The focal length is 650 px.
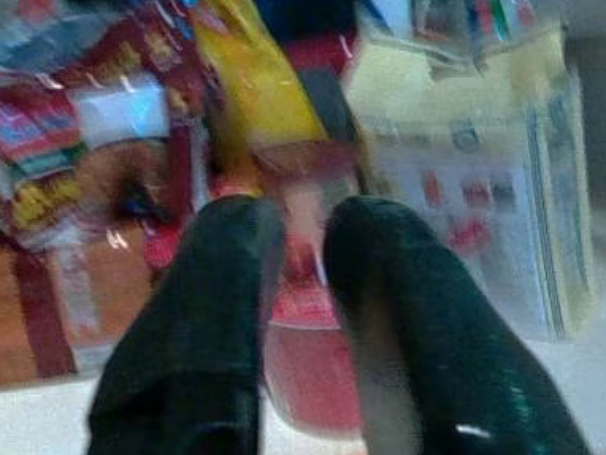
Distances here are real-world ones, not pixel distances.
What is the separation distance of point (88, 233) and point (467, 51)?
317 mm

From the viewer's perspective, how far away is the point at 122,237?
1.562ft

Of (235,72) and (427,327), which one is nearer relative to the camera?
(427,327)

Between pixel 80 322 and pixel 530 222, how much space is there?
332mm

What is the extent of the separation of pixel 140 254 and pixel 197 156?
84 mm

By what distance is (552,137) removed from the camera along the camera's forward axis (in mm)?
431

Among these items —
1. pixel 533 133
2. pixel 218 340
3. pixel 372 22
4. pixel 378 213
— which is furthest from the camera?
pixel 372 22

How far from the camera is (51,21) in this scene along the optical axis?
487 millimetres

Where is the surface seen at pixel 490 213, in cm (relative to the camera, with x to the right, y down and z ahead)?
(12.8, -1.1, 45.3)

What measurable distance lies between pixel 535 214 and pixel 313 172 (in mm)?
158

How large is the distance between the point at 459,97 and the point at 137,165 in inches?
9.23

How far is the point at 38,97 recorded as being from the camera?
440 mm

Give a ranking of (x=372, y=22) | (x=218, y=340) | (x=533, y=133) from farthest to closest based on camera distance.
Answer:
(x=372, y=22) → (x=533, y=133) → (x=218, y=340)

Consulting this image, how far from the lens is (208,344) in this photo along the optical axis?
0.210 feet

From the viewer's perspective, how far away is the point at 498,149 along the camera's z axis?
1.395 feet

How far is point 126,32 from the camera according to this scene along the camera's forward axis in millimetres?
452

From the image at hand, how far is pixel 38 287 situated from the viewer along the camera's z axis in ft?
1.55

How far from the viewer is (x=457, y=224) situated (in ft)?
1.55

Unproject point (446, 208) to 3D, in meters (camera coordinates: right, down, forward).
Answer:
(0.102, -0.015, 0.471)

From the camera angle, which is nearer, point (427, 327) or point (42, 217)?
point (427, 327)

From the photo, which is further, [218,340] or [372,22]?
[372,22]

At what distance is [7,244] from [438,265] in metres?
0.46

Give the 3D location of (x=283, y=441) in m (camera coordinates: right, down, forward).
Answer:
(-0.013, 0.132, 0.414)
